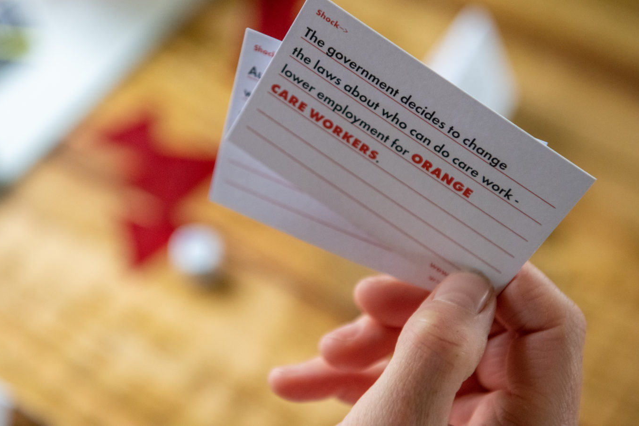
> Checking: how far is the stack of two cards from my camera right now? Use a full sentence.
The camera's distance to the stack of two cards comes out to 24.2 cm.
